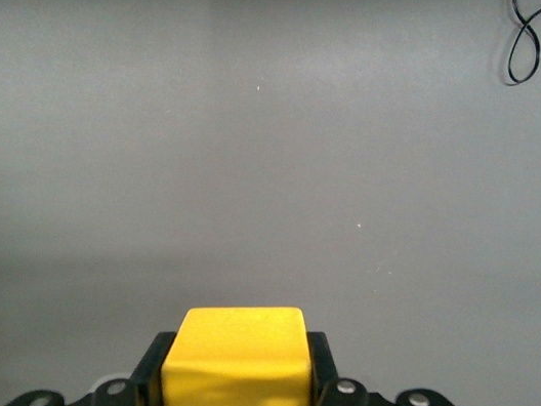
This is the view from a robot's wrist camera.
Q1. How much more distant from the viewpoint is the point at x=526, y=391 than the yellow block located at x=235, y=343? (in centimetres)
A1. 48 cm.

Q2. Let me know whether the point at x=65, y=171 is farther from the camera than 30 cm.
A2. Yes.

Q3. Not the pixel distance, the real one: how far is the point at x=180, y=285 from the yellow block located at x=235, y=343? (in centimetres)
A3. 47 cm.

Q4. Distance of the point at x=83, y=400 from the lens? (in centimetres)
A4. 11 cm.

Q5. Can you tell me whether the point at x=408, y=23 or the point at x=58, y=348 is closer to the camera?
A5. The point at x=408, y=23.

